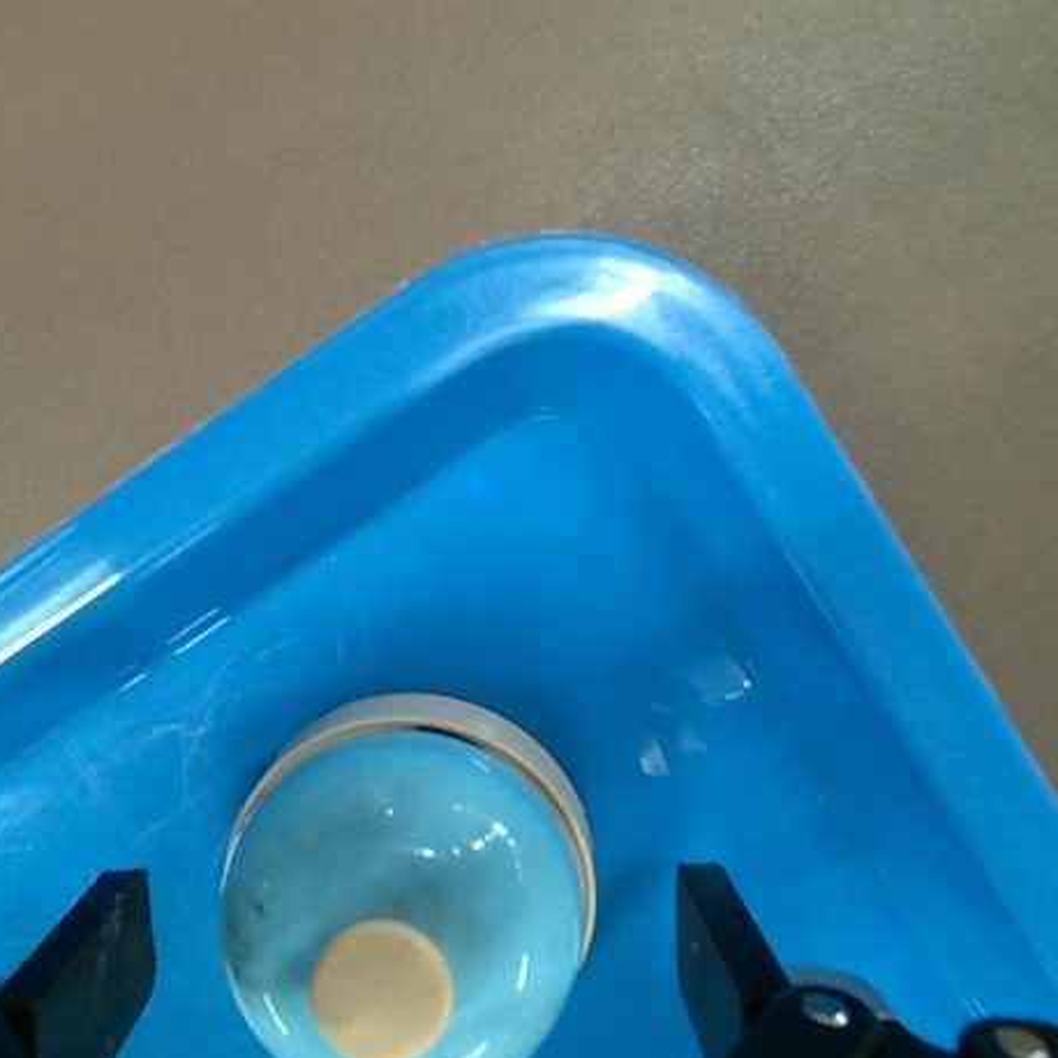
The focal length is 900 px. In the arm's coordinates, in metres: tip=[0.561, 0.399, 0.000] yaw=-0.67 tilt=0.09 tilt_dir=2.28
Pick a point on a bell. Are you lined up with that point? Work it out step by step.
Bell: pixel (410, 897)
Where the gripper would land: (413, 883)
Error right in the image ~ 0.004 m
Error up in the image ~ 0.014 m
Image right, in the arm's axes = (cos(yaw), sin(yaw)) = (cos(-0.67), sin(-0.67)) = (0.784, -0.621)
Image up, in the arm's axes = (-sin(yaw), cos(yaw)) = (0.621, 0.784)
Move = error right * image right + error up * image up = 0.004 * (0.784, -0.621) + 0.014 * (0.621, 0.784) = (0.012, 0.008) m
New position = tip + move = (0.561, 0.399) + (0.012, 0.008) = (0.573, 0.407) m
Length of the move = sqrt(0.012**2 + 0.008**2) = 0.014 m
Lined up (within 0.02 m)? 0.014 < 0.02, so yes
